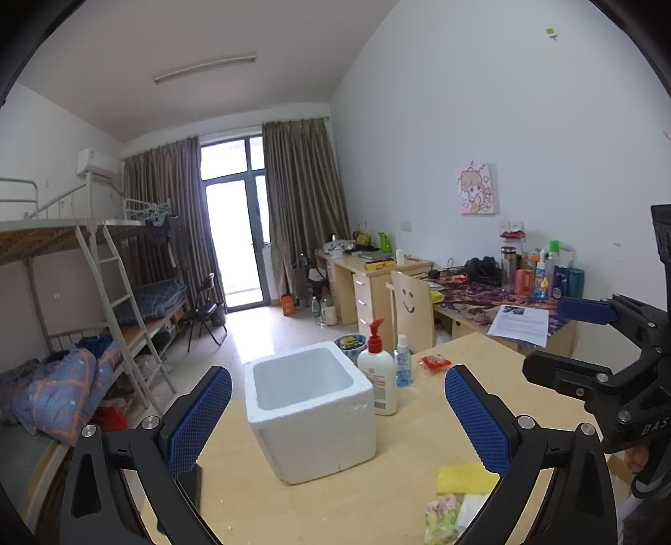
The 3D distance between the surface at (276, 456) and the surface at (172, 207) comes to 374 centimeters.
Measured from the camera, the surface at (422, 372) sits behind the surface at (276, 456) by 30 centimeters.
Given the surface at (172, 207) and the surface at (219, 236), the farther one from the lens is the surface at (219, 236).
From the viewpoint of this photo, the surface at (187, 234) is 309 centimeters away.
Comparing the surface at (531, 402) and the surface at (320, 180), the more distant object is the surface at (320, 180).
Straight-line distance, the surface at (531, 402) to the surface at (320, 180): 366 centimeters.
